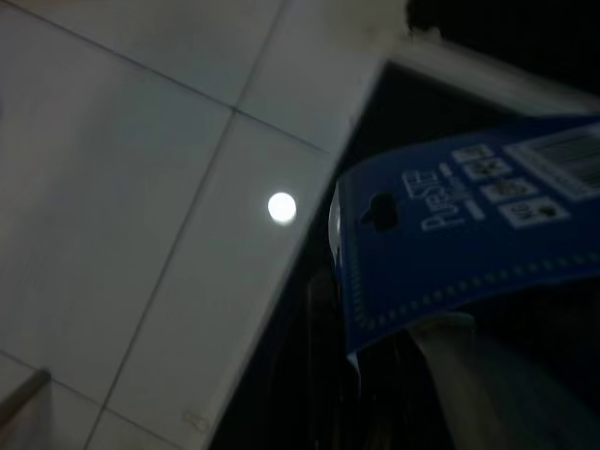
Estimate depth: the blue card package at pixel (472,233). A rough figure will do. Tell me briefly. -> 0.07 metres or so.
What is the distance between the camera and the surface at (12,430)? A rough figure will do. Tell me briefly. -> Roughly 0.89 metres.
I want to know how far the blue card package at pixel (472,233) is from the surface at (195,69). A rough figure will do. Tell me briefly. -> About 0.87 metres apart.
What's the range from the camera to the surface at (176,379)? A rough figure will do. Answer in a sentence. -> The depth is 0.85 metres.
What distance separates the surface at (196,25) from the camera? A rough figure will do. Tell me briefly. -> Maybe 0.83 metres.
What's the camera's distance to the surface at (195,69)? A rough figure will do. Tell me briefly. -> Close to 0.84 metres.
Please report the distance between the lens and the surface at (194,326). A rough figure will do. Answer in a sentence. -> Its depth is about 0.86 metres.
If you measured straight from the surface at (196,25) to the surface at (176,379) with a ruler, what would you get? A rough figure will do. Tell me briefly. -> About 0.76 metres, straight-line.
